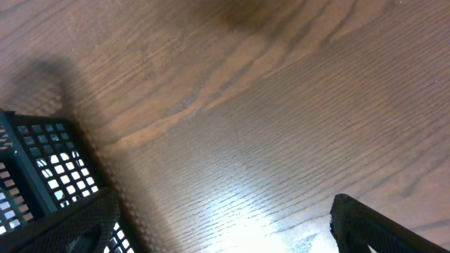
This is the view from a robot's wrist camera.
<question>What is the Euclidean distance from the gripper fingertips to the black basket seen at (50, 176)? No need to be exact.</question>
<answer>210 mm</answer>
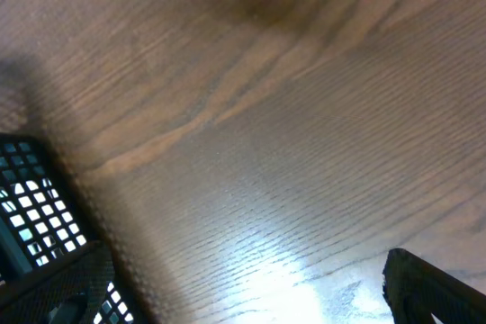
<question>What is the Euclidean distance from the gripper fingertips to the black basket seen at (25, 225)? No need to be exact.</question>
<answer>206 mm</answer>
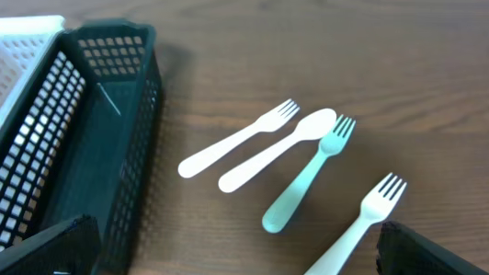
<question>What is the Euclidean distance from the gripper fingertips to the black basket seen at (62, 169)? No need to be exact.</question>
<answer>323 mm</answer>
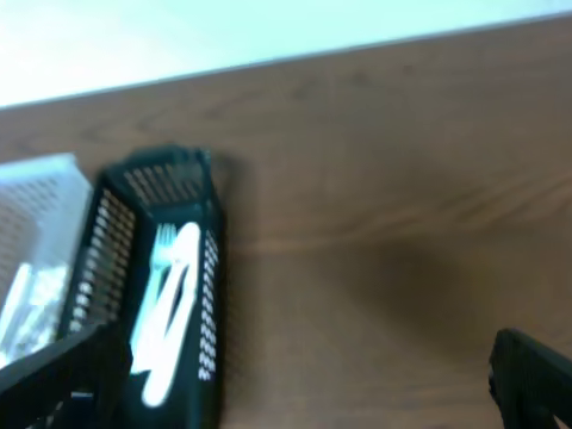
<question>What is the Euclidean distance from the gripper fingertips to the black basket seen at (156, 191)? No need to be exact.</question>
<answer>401 mm</answer>
